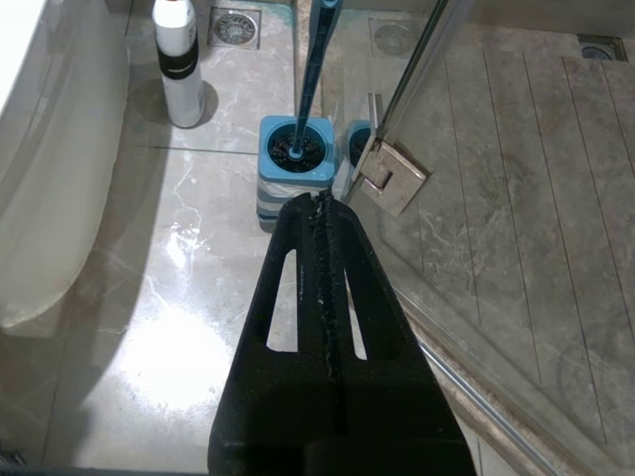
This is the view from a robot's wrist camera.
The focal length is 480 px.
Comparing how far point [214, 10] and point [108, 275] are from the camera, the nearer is point [108, 275].
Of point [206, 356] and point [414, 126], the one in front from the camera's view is point [414, 126].
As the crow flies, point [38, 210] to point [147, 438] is 33.7 cm.
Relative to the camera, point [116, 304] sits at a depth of 69.0 cm.
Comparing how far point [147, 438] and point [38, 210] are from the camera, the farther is point [147, 438].
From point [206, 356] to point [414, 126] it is 44.6 cm.
